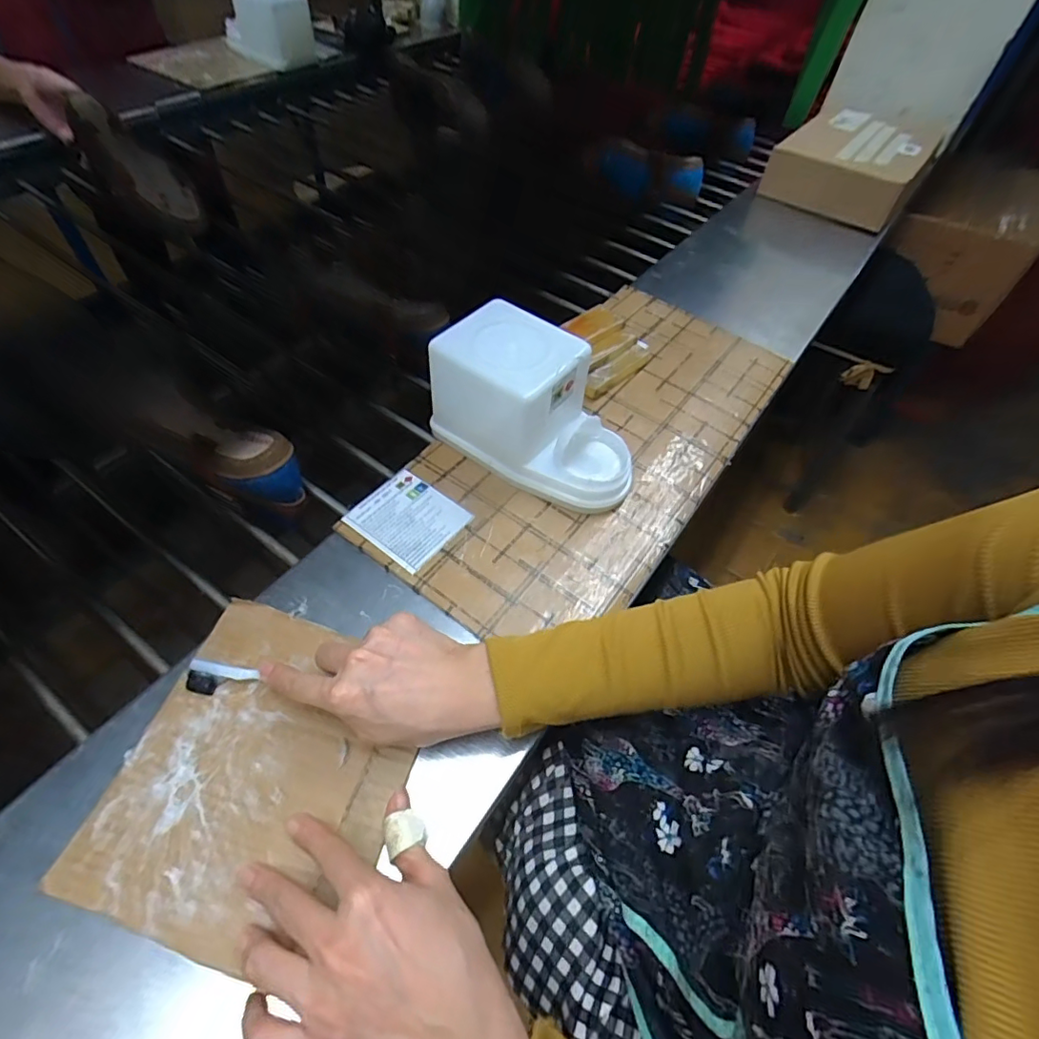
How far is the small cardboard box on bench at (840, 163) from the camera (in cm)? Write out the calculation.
Endpoints: (775, 146), (913, 192)
Real span ~ 24.2 cm
Apparent span = sqrt((913 - 775)**2 + (192 - 146)**2) = 145 px
Focal length ~ 530 px
Distance from the camera = focal length * real span / apparent span = 530 * 24.2 / 145 = 88.5 cm
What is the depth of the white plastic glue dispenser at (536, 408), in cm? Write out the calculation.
Endpoints: (428, 354), (631, 457)
Real span ~ 19.9 cm
Apparent span = sqrt((631 - 428)**2 + (457 - 354)**2) = 228 px
Distance from the camera = focal length * real span / apparent span = 530 * 19.9 / 228 = 46.3 cm
